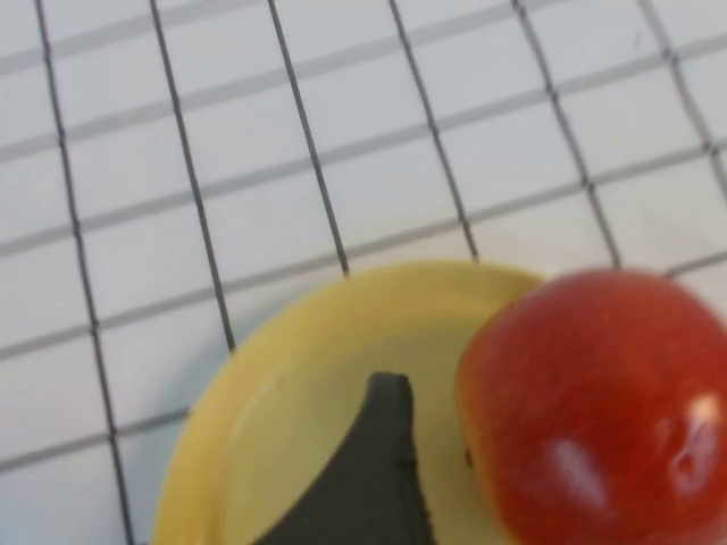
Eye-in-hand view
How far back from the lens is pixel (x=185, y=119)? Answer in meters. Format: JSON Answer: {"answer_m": 0.306}
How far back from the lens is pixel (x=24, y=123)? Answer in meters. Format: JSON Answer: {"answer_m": 0.312}
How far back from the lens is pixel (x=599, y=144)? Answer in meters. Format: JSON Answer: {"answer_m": 0.287}
